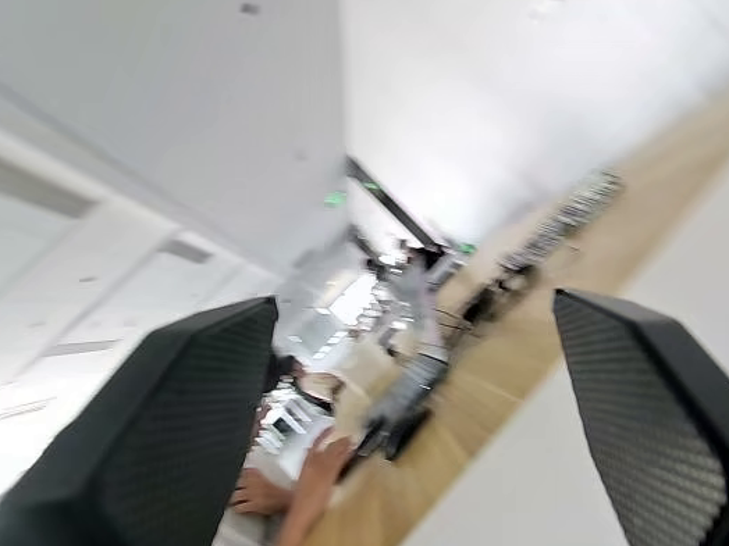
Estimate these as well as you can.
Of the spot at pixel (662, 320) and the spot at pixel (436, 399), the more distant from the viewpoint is the spot at pixel (436, 399).
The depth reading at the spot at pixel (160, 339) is 0.070 meters.
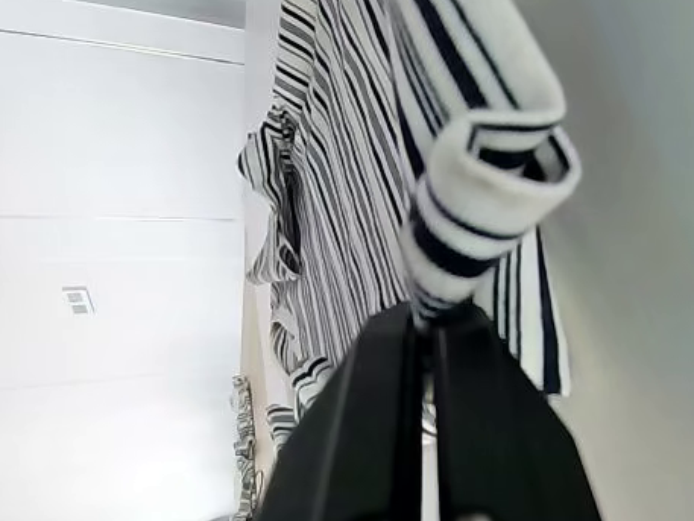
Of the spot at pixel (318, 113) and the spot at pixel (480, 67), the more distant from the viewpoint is the spot at pixel (318, 113).
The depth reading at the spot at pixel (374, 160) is 0.163 meters.
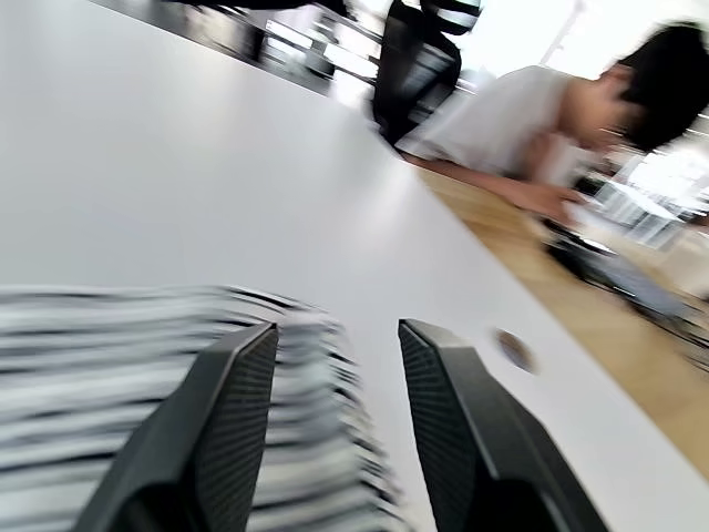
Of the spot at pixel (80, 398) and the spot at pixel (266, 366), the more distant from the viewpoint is the spot at pixel (80, 398).
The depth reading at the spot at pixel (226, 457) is 0.064 meters.
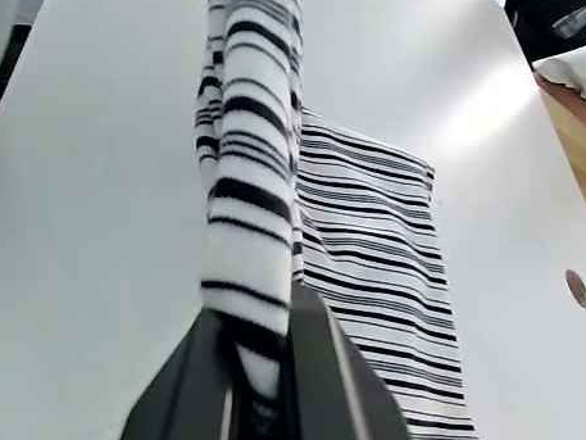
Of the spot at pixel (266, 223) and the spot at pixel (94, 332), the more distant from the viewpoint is the spot at pixel (94, 332).
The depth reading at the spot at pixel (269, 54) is 0.080 meters.
